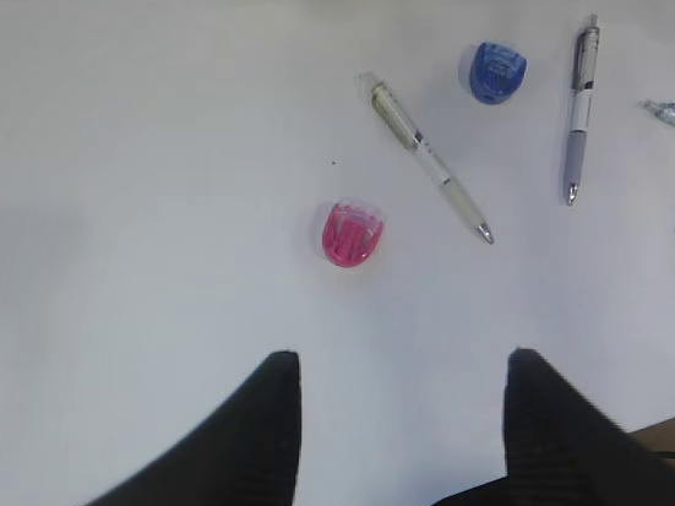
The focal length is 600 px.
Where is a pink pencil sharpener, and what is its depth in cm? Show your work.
Pixel: (355, 224)
Edge pixels: (324, 226), (377, 243)
Size in pixels = sqrt((377 - 324)^2 + (243 - 226)^2) = 56 px
True size: about 3.7 cm
Distance = focal length * true size / size in pixels = 600 * 3.7 / 56 = 39.6 cm
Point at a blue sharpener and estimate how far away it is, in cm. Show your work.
Pixel: (499, 67)
Edge pixels: (487, 104), (506, 47)
Size in pixels = sqrt((506 - 487)^2 + (104 - 47)^2) = 60 px
True size: about 4.1 cm
Distance = focal length * true size / size in pixels = 600 * 4.1 / 60 = 41.0 cm
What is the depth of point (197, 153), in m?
0.407
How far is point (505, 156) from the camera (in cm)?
44.1
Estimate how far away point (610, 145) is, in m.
0.455
